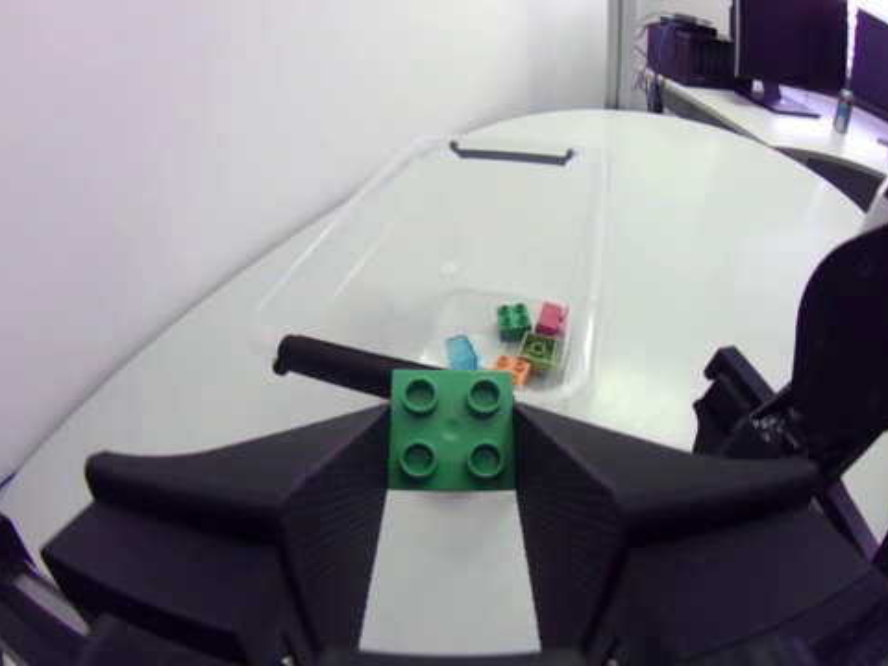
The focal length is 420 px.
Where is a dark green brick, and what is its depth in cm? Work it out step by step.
Pixel: (454, 426)
Edges: (450, 370), (450, 491)
Span in the image = 491 - 370 = 121 px
True span ≈ 3.0 cm
Depth = focal length * true span / span in the image = 420 * 3.0 / 121 = 10.4 cm
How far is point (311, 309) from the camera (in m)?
0.27
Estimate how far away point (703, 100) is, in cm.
102.3
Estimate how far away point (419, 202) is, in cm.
39.2
